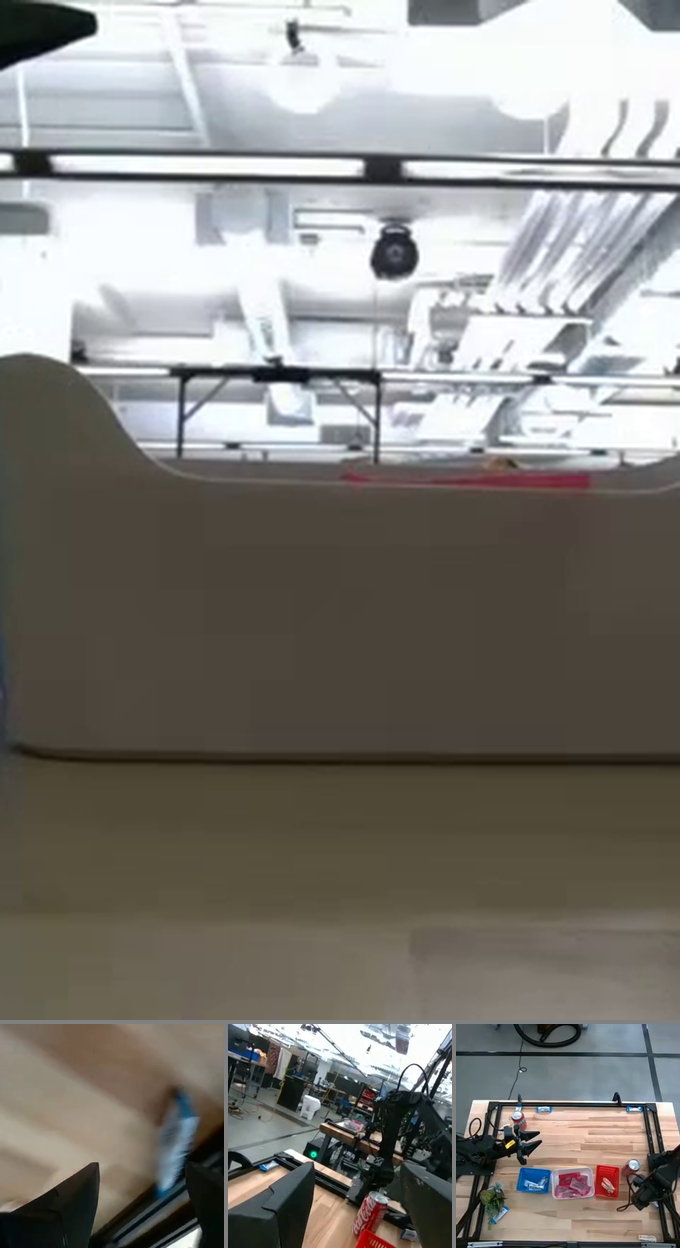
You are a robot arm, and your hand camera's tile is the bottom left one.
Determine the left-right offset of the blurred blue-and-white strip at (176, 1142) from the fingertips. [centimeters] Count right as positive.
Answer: 2.4
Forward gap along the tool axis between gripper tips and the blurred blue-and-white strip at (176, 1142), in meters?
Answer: 0.035
